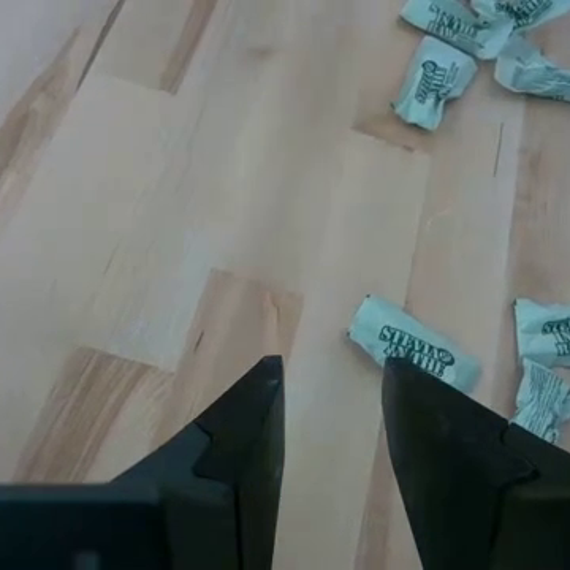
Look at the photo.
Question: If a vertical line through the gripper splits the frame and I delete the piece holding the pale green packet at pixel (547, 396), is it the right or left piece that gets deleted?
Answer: Right.

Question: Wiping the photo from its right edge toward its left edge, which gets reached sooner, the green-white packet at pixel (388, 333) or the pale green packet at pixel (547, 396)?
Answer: The pale green packet.

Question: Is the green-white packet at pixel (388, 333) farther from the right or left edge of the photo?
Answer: Left.

